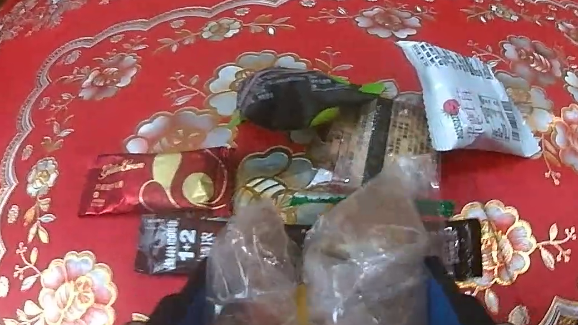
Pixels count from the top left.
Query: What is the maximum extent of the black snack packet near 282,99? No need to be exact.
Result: I make the black snack packet near 282,99 about 5 cm.
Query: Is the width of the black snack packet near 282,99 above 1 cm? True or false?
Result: true
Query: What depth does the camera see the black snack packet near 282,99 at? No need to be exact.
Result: Estimated at 13 cm.
